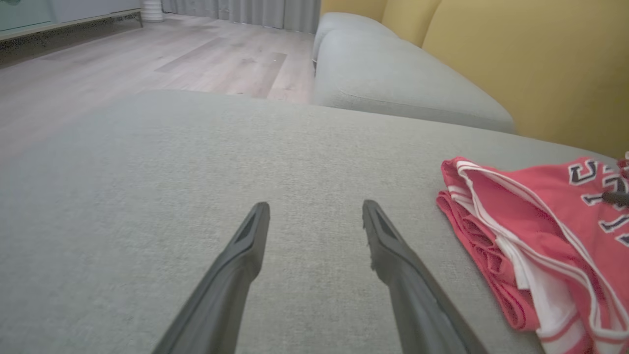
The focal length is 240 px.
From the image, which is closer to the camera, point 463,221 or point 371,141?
point 463,221

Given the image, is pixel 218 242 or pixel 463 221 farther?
pixel 463 221

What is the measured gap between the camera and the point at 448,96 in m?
0.65

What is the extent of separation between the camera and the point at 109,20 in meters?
2.20

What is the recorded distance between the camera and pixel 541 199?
219mm

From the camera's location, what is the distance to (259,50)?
2.13 metres

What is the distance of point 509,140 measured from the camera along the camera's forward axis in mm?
408

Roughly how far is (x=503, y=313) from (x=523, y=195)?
0.11 m

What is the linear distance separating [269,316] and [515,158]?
0.40 m

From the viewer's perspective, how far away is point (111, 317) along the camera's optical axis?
14.2 cm

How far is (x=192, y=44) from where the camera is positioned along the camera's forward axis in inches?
79.11

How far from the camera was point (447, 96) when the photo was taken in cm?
65.2

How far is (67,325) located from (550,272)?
32.7cm

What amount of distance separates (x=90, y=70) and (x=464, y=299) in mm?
1996

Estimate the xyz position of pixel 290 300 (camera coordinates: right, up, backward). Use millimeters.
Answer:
(-16, -77, -163)

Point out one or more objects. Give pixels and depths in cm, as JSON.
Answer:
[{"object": "jersey", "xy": [541, 236], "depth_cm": 18.6}, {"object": "yellow backrest", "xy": [531, 69], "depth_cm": 68.0}]

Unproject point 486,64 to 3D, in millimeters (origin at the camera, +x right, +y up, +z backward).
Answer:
(642, 461, -867)
